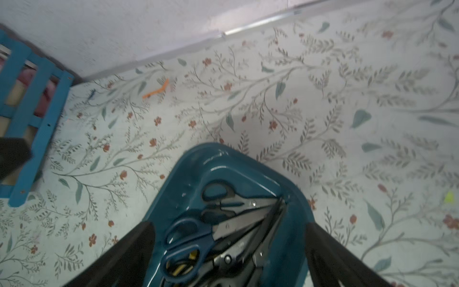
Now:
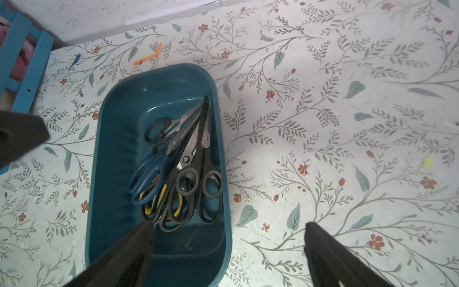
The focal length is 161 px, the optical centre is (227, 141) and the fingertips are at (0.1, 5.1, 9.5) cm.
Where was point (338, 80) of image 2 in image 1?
[342, 110]
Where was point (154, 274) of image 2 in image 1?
out of view
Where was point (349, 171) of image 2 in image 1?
[360, 207]
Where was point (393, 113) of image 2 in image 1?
[404, 143]
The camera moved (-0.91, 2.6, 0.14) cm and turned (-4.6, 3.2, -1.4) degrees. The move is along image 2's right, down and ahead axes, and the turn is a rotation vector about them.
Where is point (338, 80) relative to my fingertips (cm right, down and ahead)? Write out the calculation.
Same point in image 1: (342, 110)
Lens distortion: small, but non-square pixels can throw off triangulation
Depth: about 23.8 cm
Right of the camera: about 16.6 cm
Down from the camera: about -8.4 cm
From the fingertips = (right, down, depth) - fingertips = (16.6, -8.4, 23.8) - (0.1, 5.1, 9.5) = (16.5, -13.5, 14.3) cm
Between the fingers? no
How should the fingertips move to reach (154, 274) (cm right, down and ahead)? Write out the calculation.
Same point in image 1: out of view, so can't triangulate
Depth: about 19.9 cm
Right of the camera: about -9.0 cm
Down from the camera: about 15.4 cm
From the fingertips = (right, down, depth) - fingertips = (-9.0, 15.4, 19.9) - (0.1, 5.1, 9.5) = (-9.1, 10.3, 10.4) cm
Between the fingers? no
